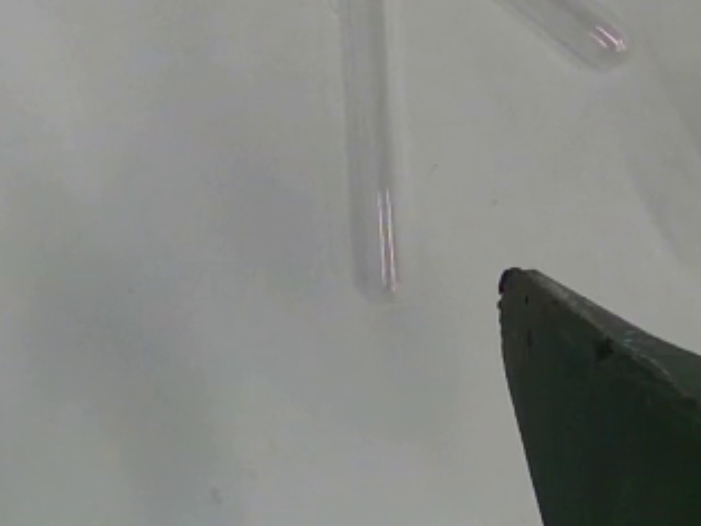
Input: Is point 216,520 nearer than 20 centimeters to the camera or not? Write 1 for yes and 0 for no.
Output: 0
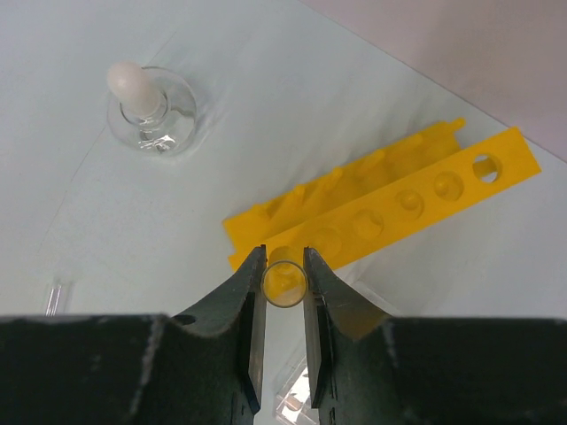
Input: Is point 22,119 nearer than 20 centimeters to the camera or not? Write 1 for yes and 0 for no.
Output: 0
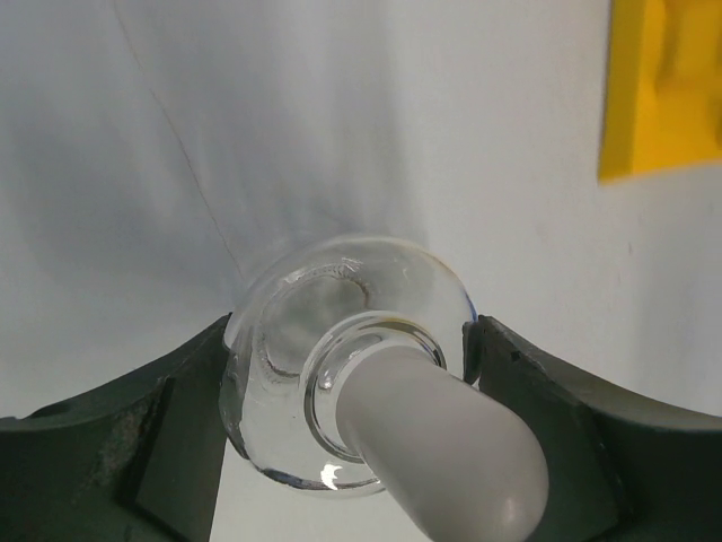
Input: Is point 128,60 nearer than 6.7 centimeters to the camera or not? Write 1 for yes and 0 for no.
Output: 0
